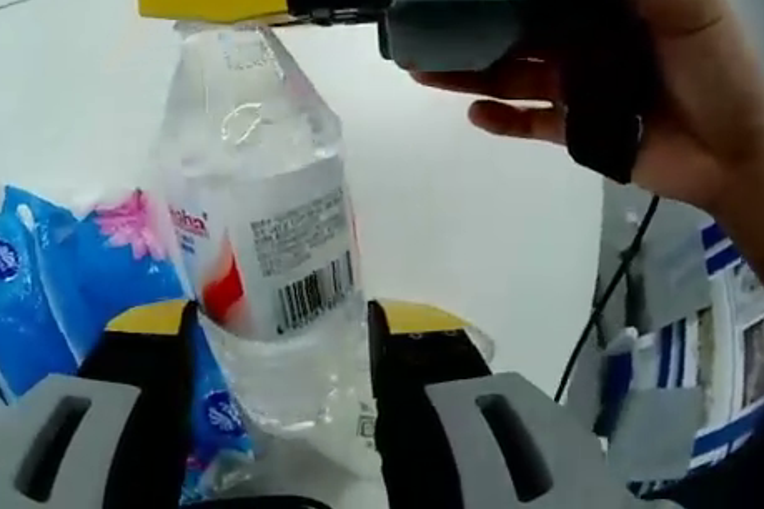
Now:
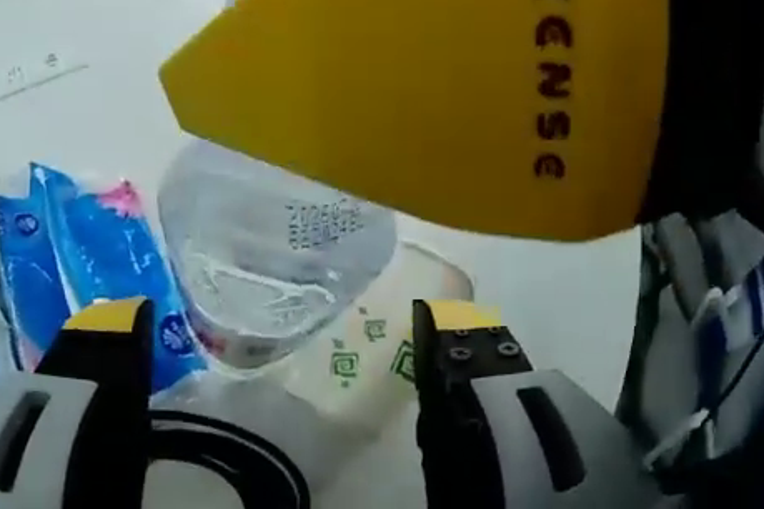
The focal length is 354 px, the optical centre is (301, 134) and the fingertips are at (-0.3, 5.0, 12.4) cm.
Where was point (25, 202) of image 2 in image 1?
out of view
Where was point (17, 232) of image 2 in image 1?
out of view
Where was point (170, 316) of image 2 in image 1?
[216, 395]
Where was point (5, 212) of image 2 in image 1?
out of view
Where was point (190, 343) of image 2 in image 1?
[241, 423]
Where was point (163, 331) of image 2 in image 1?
[209, 410]
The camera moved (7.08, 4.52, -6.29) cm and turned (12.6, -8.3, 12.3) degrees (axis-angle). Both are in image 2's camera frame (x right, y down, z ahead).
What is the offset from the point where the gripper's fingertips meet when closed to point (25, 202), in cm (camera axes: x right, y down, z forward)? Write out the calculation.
In image 1: out of view, so can't triangulate
Depth by eye ≈ 17.2 cm
Right of the camera ≈ -17.6 cm
Down from the camera ≈ 4.3 cm
From the fingertips = (right, down, depth) − fingertips = (-17.6, 4.3, 17.2) − (-0.3, 5.0, 12.4) = (-17.3, -0.7, 4.8) cm
Is that point where the fingertips would close? no
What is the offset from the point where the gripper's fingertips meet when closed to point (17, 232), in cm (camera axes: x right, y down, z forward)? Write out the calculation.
In image 1: out of view, so can't triangulate
Depth by eye ≈ 15.8 cm
Right of the camera ≈ -17.3 cm
Down from the camera ≈ 5.9 cm
From the fingertips = (right, down, depth) − fingertips = (-17.3, 5.9, 15.8) − (-0.3, 5.0, 12.4) = (-17.0, 0.9, 3.4) cm
Is that point where the fingertips would close? no
